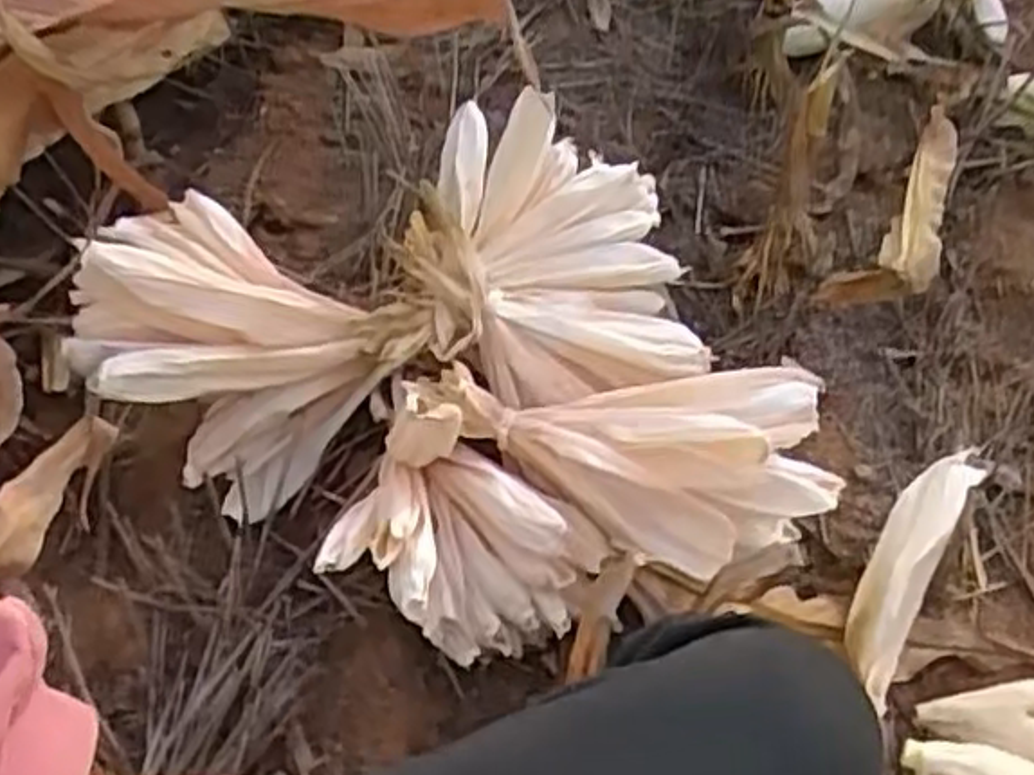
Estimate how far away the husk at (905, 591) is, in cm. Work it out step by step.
Opposite edges: (973, 449), (868, 695)
Real size ≈ 19.4 cm
Size in the image = √((973 − 868)² + (695 − 449)²) = 267 px
Focal length ≈ 1140 px
Depth = focal length × real size ÷ size in the image = 1140 × 19.4 ÷ 267 = 82.8 cm
